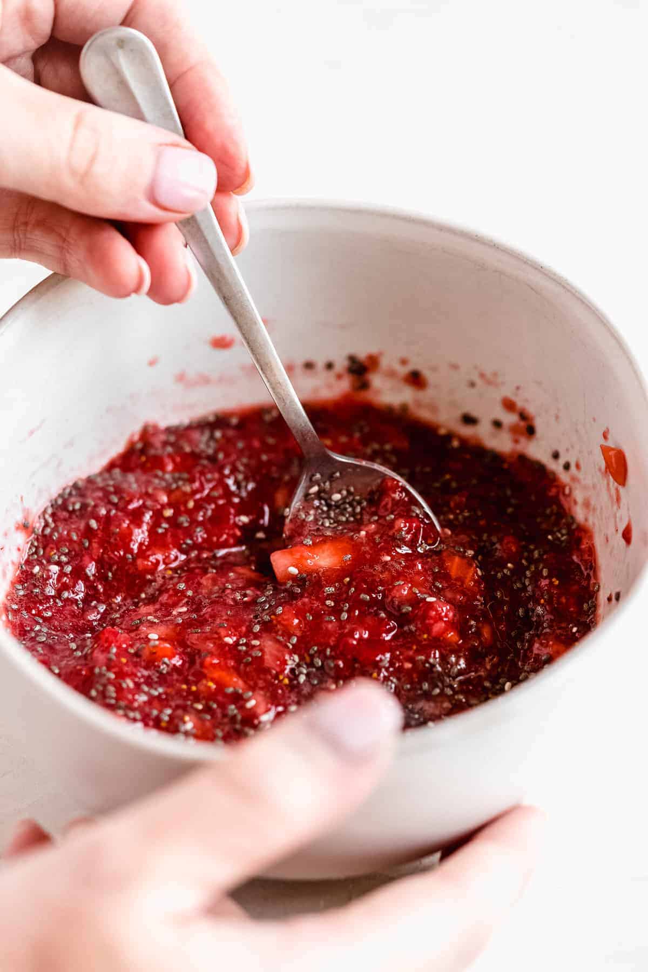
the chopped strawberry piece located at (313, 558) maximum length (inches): 0.7
